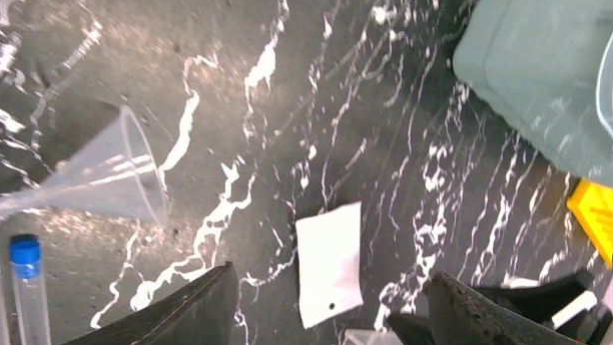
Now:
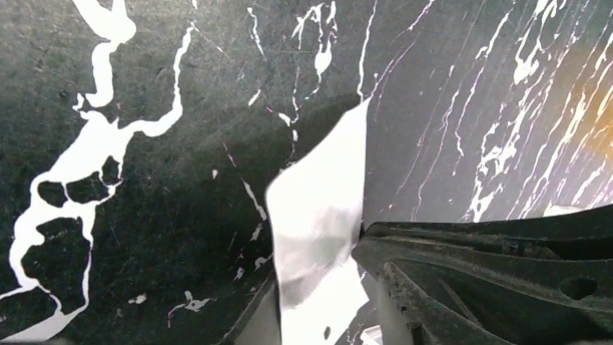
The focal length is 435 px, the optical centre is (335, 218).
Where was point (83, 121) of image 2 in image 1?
[219, 202]
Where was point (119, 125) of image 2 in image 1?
[230, 202]
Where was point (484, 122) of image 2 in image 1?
[410, 211]
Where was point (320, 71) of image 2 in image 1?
[303, 186]
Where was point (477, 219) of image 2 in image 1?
[426, 272]
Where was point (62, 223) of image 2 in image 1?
[210, 234]
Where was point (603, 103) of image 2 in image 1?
[532, 202]
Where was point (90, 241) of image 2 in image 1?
[217, 242]
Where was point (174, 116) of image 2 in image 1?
[248, 202]
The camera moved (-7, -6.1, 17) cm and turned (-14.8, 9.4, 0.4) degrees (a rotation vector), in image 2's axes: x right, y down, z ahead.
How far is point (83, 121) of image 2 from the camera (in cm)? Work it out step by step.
In image 1: (219, 202)
Lens distortion: small
Without the rotation = (219, 202) rotated by (14.8, -9.4, -0.4) degrees = (130, 82)
Disparity in x = 130 − 83 = 47 px
Pixels from centre = 130 − 335 = -205 px
Depth = (focal length × move right − pixels from centre × move ahead) ÷ disparity = (435 × (-7) − (-205) × 17) ÷ 47 = (-3045 − (-3485)) ÷ 47 = 440 ÷ 47 = 9.4 cm
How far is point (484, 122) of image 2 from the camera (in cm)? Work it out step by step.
In image 1: (410, 211)
Lens distortion: small
Without the rotation = (410, 211) rotated by (14.8, -9.4, -0.4) degrees = (339, 96)
Disparity in x = 339 − 484 = -145 px
Pixels from centre = 339 − 335 = 4 px
Depth = (focal length × move right − pixels from centre × move ahead) ÷ disparity = (435 × (-7) − 4 × 17) ÷ (-145) = (-3045 − 68) ÷ (-145) = -3113 ÷ (-145) = 21.5 cm
